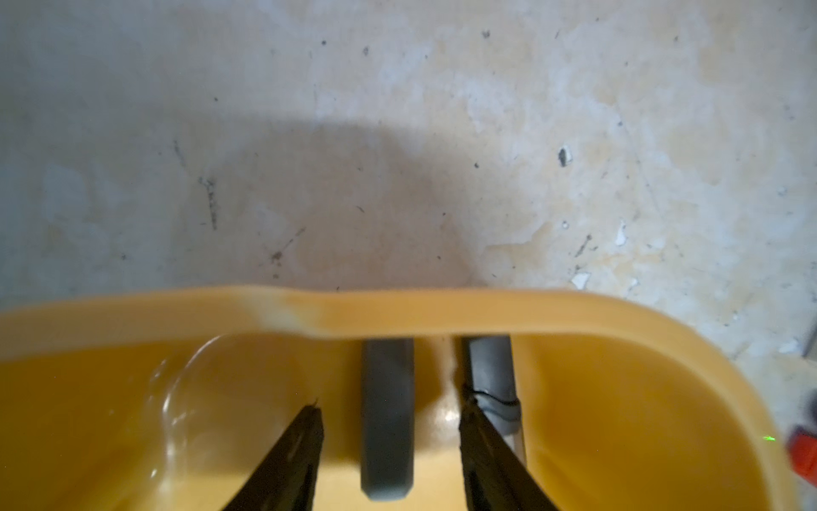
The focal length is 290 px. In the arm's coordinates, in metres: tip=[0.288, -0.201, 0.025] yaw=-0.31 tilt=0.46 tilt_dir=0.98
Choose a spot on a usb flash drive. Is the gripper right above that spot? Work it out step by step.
Usb flash drive: at (387, 451)
Going straight down, the gripper lands at: (396, 412)
Error right in the image ≈ -0.003 m
Error up in the image ≈ -0.014 m
Image right, in the arm's axes = (cos(yaw), sin(yaw)) = (cos(-0.31), sin(-0.31)) = (0.952, -0.305)
Image up, in the arm's axes = (-sin(yaw), cos(yaw)) = (0.305, 0.952)
Move = error right · image right + error up · image up = -0.003 · (0.952, -0.305) + (-0.014) · (0.305, 0.952) = (-0.007, -0.012) m
Target = tip + move = (0.288, -0.201) + (-0.007, -0.012) = (0.281, -0.213) m
Distance to move = √((-0.007)² + (-0.012)²) = 0.014 m
Lined up (within 0.02 m)? 0.014 < 0.02, so yes
